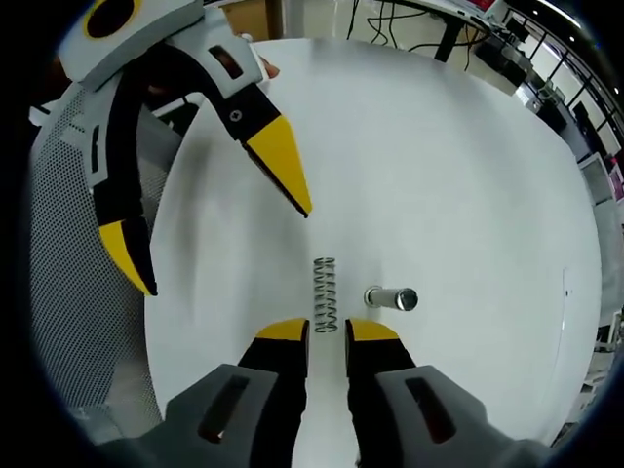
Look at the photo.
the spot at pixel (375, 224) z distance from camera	6.2 in
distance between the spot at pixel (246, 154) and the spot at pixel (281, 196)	2.3 in
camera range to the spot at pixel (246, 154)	6.9 in
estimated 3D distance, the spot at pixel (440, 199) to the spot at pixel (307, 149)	5.1 in
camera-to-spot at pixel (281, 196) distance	6.4 in
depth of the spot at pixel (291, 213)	6.2 in
